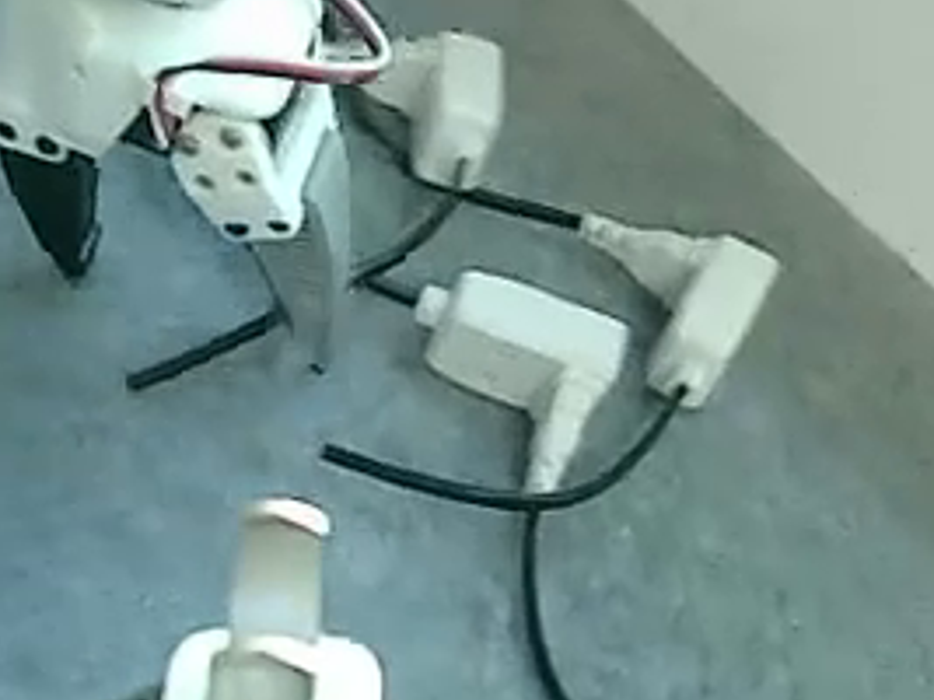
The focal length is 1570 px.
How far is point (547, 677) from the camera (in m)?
0.39
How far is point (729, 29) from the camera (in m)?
0.57
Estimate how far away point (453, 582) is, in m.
0.40
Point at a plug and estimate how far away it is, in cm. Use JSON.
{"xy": [508, 341], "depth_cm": 43.2}
